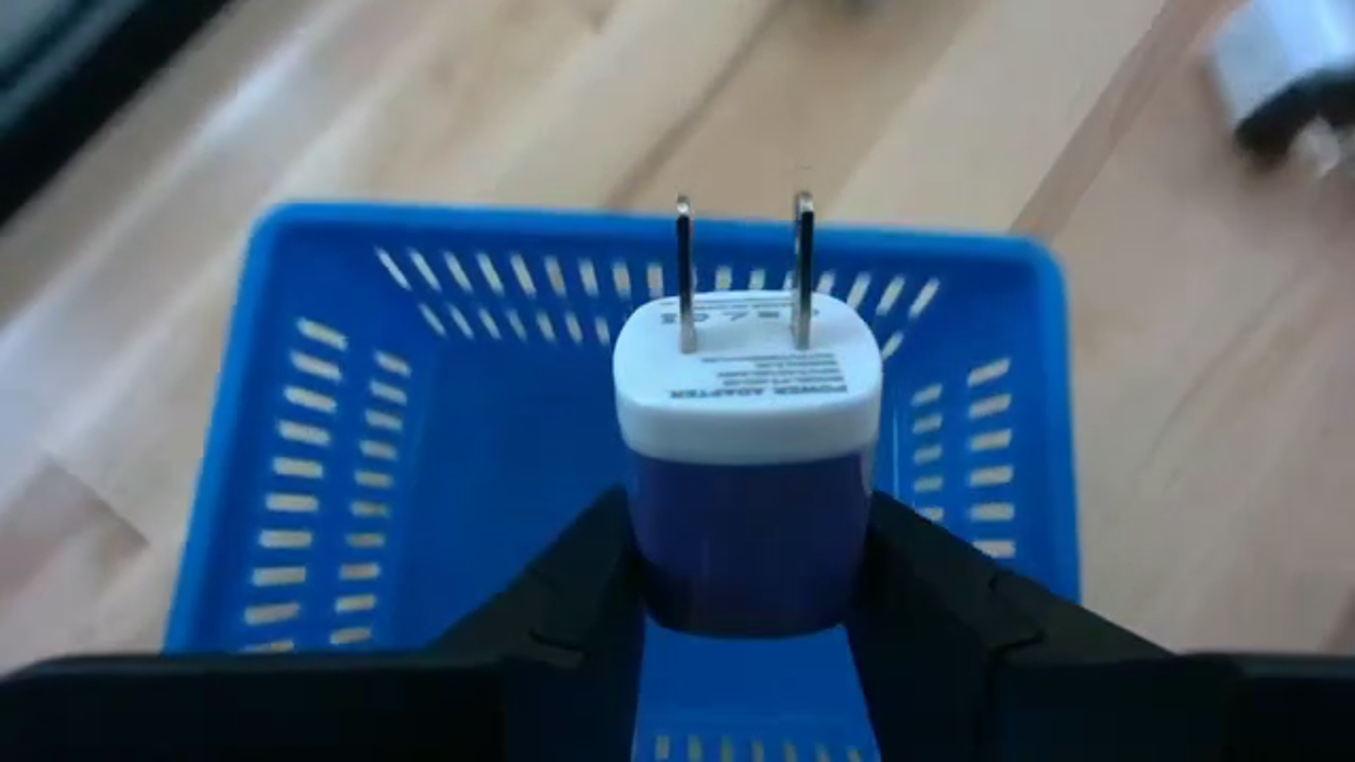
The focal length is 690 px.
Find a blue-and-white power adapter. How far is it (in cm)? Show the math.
Position in the image: (746, 367)
Opposite edges: (620, 421), (878, 412)
Apparent span = √((878 − 620)² + (421 − 412)²) = 258 px
Real span ≈ 2.9 cm
Depth = focal length × real span ÷ apparent span = 690 × 2.9 ÷ 258 = 7.8 cm
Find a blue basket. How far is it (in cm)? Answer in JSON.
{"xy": [416, 451], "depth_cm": 17.2}
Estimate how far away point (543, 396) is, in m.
0.176
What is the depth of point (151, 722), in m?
0.035
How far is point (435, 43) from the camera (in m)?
0.199
